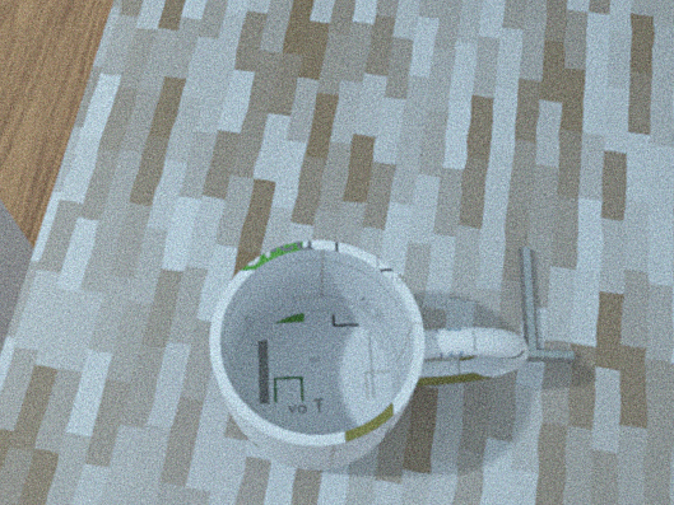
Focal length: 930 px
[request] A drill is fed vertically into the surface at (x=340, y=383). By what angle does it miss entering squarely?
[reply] approx. 0°
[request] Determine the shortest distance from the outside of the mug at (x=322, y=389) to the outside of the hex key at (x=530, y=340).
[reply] approx. 2.3 cm
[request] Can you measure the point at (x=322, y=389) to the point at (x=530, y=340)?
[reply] approx. 8.8 cm
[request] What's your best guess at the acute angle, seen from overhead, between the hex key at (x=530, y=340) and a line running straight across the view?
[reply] approx. 88°
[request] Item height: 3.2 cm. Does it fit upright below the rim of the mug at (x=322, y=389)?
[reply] yes
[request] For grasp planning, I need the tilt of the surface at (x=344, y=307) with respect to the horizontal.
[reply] approx. 84°
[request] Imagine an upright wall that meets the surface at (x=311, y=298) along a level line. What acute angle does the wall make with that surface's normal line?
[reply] approx. 85°
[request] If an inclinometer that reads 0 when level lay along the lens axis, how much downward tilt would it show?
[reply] approx. 66°
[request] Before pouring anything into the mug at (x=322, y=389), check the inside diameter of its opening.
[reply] approx. 6.6 cm
